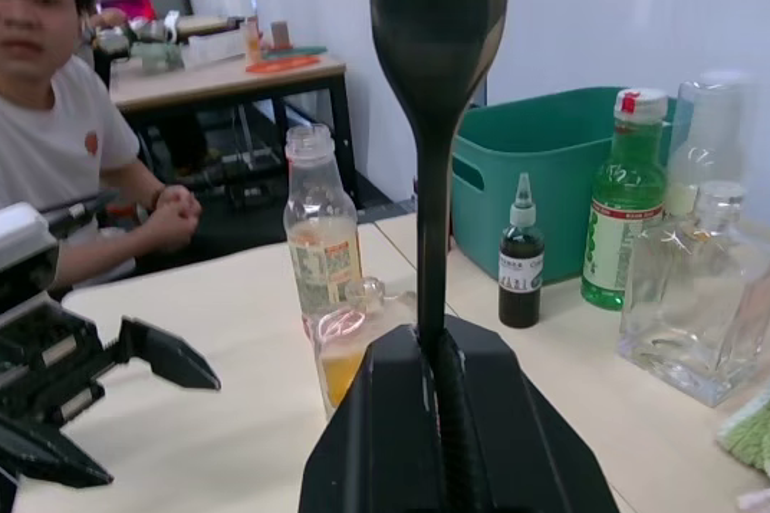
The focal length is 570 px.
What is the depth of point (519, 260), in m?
0.495
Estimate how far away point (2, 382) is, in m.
0.279
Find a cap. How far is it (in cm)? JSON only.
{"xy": [638, 104], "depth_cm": 45.4}
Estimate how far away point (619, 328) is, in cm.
47.8
